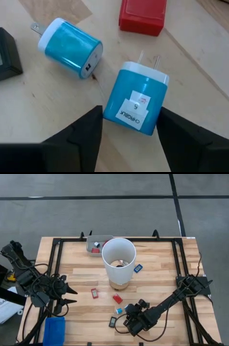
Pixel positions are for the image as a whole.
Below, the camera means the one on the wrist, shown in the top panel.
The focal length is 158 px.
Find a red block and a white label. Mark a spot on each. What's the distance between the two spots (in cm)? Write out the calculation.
Red block: pixel (143, 15), depth ~ 11.9 cm
White label: pixel (136, 104), depth ~ 8.3 cm
Gap in the image plane ~ 6.4 cm
Depth gap = 11.9 - 8.3 = 3.6 cm
Distance = sqrt(gap in the image plane**2 + depth gap**2) = sqrt(6.4**2 + 3.6**2) = 7.3 cm
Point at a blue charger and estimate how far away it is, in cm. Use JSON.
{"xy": [129, 118], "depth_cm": 8.3}
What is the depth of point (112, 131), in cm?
11.3
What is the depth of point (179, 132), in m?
0.074
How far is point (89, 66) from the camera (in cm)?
11.0
